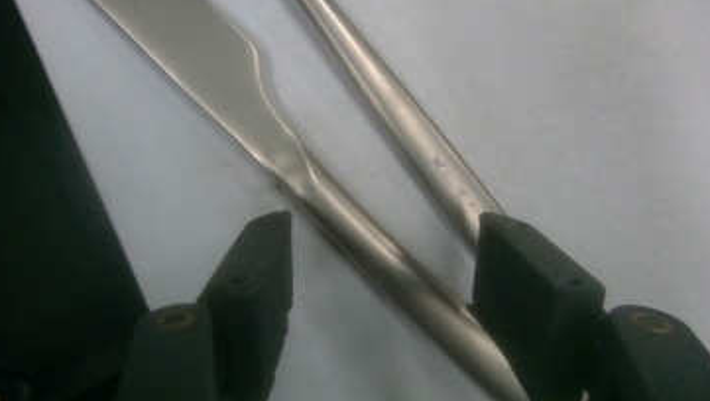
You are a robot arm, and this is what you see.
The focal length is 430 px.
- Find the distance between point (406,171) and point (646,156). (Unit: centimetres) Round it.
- 7 centimetres
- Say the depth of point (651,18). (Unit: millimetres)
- 121 millimetres
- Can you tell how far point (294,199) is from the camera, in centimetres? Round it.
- 11 centimetres
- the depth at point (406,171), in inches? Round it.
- 5 inches
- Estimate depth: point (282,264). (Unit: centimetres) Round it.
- 8 centimetres
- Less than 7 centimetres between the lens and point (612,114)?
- No
